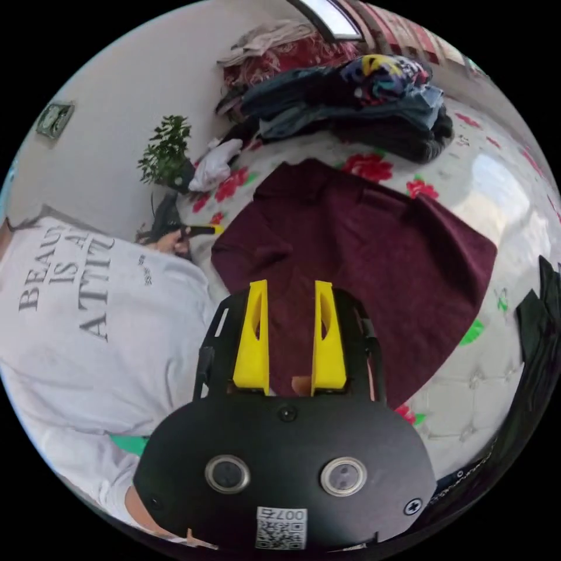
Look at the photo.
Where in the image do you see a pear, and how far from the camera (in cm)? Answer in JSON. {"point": null, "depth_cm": null}
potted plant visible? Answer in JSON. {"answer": true}
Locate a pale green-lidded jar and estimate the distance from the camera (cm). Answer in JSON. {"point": null, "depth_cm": null}
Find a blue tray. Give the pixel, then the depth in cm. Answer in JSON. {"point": null, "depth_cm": null}
